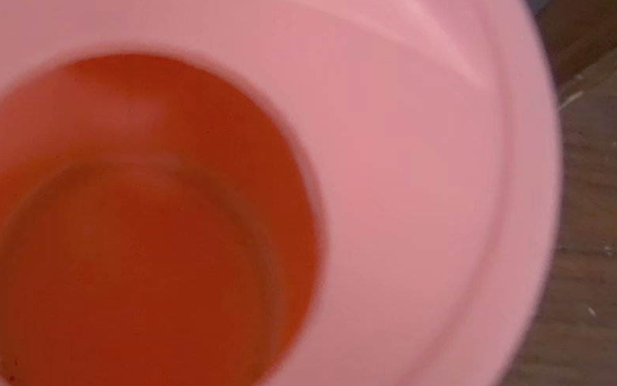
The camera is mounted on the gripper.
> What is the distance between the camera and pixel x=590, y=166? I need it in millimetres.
about 305 millimetres
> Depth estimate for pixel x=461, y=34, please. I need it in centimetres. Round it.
about 7 centimetres
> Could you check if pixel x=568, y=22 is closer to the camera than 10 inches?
yes
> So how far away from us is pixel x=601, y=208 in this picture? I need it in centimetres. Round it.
about 30 centimetres
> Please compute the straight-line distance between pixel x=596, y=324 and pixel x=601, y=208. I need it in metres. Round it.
about 0.06 metres
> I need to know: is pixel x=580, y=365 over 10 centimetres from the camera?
yes
